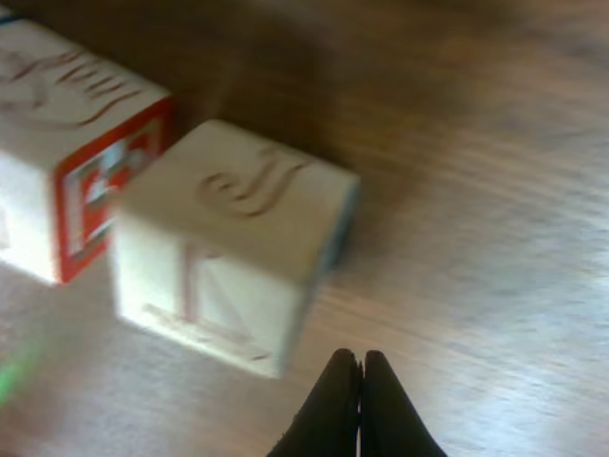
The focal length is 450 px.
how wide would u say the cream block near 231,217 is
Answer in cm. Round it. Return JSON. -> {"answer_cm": 3}
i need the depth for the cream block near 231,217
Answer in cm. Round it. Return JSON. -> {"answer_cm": 7}
